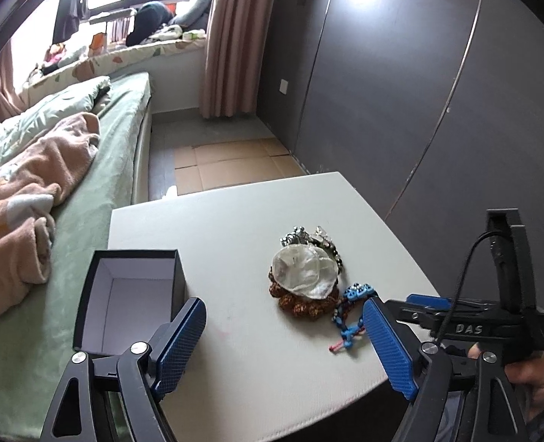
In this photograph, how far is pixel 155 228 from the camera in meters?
0.31

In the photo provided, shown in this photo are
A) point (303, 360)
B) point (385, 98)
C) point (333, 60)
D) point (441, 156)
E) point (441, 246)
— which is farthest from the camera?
point (333, 60)

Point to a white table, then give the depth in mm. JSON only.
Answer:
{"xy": [243, 215], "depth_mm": 351}

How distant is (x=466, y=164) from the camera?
456mm

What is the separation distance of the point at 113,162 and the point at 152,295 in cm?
37.0

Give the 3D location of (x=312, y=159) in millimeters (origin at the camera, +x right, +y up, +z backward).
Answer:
(206, 320, -1179)

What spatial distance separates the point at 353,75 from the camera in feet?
2.51

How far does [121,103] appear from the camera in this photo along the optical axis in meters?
0.70

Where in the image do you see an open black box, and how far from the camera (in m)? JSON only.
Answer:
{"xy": [129, 295], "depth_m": 0.230}

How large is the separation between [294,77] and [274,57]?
0.33 metres

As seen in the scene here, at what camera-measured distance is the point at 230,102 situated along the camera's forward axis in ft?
4.95

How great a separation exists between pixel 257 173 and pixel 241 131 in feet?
1.73

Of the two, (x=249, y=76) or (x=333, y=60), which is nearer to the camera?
(x=333, y=60)

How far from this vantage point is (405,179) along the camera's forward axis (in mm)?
672

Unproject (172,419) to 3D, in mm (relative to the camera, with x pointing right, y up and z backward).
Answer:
(-99, -185, -147)

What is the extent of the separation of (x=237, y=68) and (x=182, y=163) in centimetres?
77.3

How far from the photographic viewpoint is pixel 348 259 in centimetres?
31.6

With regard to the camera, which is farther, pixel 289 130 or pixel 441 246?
pixel 289 130

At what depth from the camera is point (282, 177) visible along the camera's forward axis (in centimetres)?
120.0
